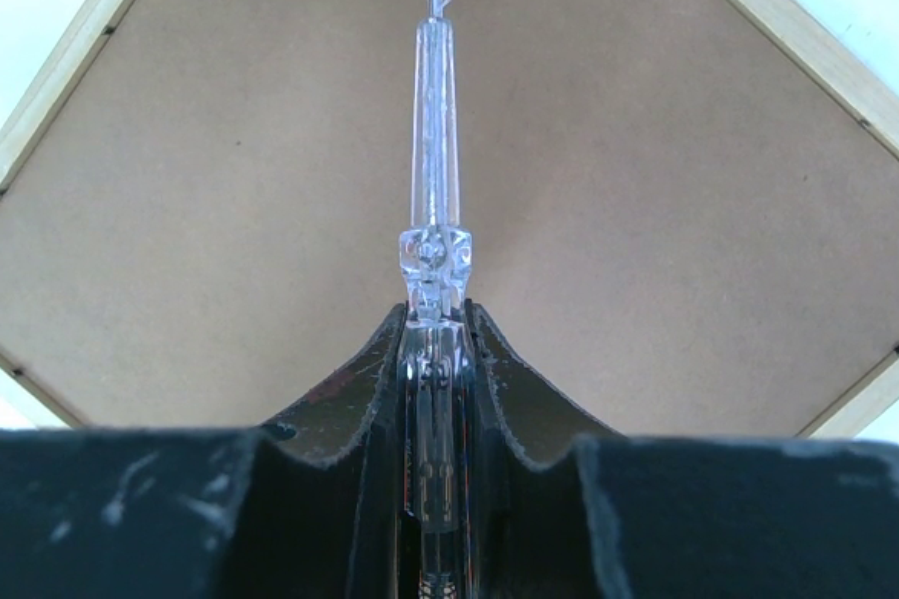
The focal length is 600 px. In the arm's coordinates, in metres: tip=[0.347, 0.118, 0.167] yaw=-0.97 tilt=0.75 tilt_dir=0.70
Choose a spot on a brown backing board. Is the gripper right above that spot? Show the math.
Brown backing board: pixel (703, 250)
Where the gripper would land: (471, 240)
Error right in the picture ≈ 0.109 m
Error up in the picture ≈ -0.002 m
Picture right, in the arm's axes = (cos(yaw), sin(yaw)) = (cos(-0.97), sin(-0.97)) = (0.565, -0.825)
Picture up, in the arm's axes = (-sin(yaw), cos(yaw)) = (0.825, 0.565)
Move = error right × picture right + error up × picture up = 0.109 × (0.565, -0.825) + (-0.002) × (0.825, 0.565) = (0.060, -0.091) m
Goal = tip + move = (0.347, 0.118) + (0.060, -0.091) = (0.407, 0.027) m
Length of the move = √(0.060² + (-0.091)²) = 0.109 m
Lined up (within 0.02 m)? 0.109 ≥ 0.02, so no
